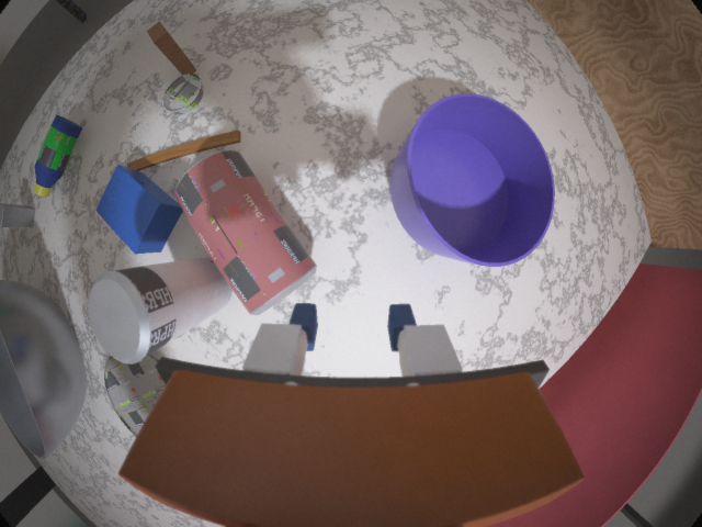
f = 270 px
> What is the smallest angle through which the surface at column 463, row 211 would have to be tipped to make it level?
0°.
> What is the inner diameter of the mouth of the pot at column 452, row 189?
133 millimetres.
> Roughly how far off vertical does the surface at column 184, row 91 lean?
90°.
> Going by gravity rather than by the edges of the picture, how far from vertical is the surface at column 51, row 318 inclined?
21°.
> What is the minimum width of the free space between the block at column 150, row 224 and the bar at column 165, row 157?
4 millimetres.
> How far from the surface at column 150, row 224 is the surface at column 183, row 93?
155 millimetres.
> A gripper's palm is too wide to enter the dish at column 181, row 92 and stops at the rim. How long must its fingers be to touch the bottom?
9 millimetres.
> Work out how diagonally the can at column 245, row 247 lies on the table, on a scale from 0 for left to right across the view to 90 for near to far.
55°.
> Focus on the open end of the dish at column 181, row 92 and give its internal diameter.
47 millimetres.
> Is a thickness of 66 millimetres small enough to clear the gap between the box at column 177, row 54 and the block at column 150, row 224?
Yes.
